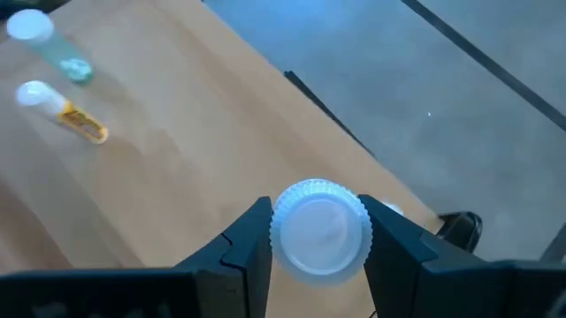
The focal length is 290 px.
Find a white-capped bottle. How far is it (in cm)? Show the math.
Pixel: (320, 231)
Edges: (321, 179), (321, 283)
Apparent size = 283 - 179 = 104 px
Actual size ~ 3.2 cm
Distance = focal length * actual size / apparent size = 290 * 3.2 / 104 = 8.9 cm
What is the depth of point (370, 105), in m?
1.374
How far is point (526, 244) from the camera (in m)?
1.239
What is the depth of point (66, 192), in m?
0.230
